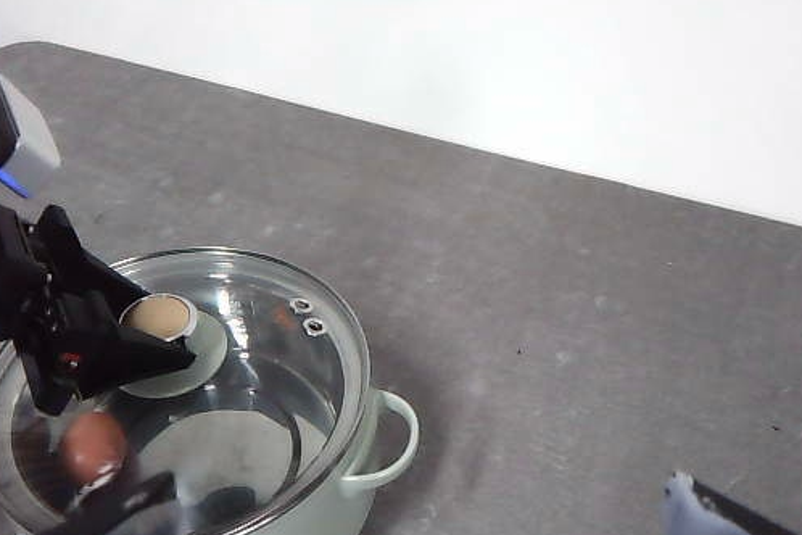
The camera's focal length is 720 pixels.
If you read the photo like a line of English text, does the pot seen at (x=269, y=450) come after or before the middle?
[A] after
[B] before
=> [B] before
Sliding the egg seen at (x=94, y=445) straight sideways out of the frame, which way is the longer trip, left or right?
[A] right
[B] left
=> [A] right
